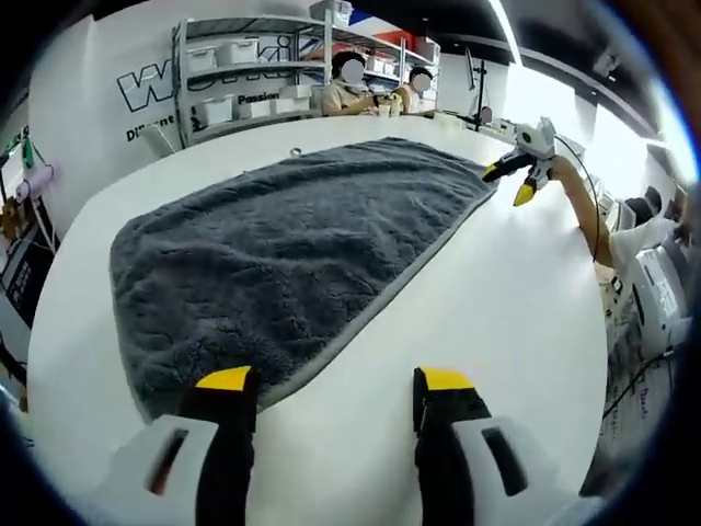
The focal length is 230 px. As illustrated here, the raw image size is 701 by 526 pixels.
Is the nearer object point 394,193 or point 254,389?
point 254,389

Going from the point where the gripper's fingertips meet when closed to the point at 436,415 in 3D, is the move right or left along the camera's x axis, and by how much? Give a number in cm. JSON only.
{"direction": "right", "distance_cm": 3.6}

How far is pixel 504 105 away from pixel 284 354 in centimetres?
571.5

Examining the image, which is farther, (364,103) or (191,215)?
(364,103)

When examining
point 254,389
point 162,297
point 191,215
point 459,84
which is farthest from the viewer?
point 459,84

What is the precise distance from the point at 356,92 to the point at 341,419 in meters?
1.94

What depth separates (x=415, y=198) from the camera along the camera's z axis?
27.9cm

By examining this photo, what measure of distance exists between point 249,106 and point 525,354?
266.2cm

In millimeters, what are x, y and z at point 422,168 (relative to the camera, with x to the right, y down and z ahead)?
(140, -176, 379)

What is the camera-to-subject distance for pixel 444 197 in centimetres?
29.1

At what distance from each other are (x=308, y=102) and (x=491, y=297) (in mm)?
2856

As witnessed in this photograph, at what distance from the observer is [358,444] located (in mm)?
91

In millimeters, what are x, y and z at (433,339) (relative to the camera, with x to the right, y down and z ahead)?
(58, 49, 139)

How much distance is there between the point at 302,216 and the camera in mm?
234

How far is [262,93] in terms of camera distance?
7.539 feet

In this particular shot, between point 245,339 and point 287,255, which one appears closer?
point 245,339

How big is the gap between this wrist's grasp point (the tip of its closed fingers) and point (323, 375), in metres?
0.02

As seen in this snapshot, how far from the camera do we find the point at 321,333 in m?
0.14

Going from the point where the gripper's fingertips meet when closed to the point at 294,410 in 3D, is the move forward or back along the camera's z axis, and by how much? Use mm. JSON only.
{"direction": "back", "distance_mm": 21}

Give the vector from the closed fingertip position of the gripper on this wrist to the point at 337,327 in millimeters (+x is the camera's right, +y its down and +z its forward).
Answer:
(-2, -12, 16)

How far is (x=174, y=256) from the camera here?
0.18 m

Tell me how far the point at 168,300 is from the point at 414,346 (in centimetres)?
18.5

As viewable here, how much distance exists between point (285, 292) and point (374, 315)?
6.3cm

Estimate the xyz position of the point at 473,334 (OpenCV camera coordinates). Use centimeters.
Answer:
(9.1, 4.9, 14.0)

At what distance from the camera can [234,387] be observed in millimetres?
82

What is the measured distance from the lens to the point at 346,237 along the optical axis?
0.20 meters

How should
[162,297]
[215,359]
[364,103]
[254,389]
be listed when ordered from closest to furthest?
[254,389] < [215,359] < [162,297] < [364,103]
